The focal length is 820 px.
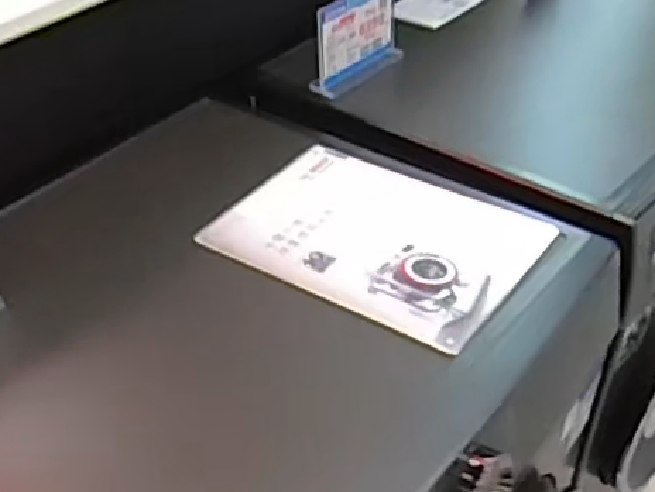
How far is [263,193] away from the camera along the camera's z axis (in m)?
0.901

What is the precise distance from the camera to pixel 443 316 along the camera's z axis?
73.3cm

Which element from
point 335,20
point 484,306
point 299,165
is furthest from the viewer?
point 335,20

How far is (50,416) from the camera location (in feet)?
3.302

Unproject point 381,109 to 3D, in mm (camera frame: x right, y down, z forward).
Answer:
(75, -190, 1170)

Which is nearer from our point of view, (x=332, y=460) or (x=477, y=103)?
(x=332, y=460)

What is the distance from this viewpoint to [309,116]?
40.60 inches

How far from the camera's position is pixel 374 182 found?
91.2 cm

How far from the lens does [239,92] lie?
1.480 metres

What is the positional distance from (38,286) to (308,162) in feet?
1.200

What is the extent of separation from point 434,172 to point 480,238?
14.3 cm

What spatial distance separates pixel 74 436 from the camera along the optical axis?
1.022m

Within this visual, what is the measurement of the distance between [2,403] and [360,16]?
2.191 feet

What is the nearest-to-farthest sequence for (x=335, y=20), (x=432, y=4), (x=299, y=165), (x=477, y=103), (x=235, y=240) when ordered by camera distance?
(x=235, y=240)
(x=299, y=165)
(x=335, y=20)
(x=432, y=4)
(x=477, y=103)

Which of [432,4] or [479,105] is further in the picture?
[479,105]

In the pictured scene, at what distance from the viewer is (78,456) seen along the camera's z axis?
40.02 inches

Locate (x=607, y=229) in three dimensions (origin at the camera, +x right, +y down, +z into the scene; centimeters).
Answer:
(28.5, -1.6, 84.7)

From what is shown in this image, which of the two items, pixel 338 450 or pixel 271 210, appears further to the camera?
pixel 338 450

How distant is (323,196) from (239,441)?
1.274ft

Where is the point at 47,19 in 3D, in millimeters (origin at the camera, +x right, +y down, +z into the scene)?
(-310, -250, 921)

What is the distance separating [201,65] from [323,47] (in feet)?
1.296

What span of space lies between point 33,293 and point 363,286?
18.06 inches

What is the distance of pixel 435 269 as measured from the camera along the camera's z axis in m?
0.784
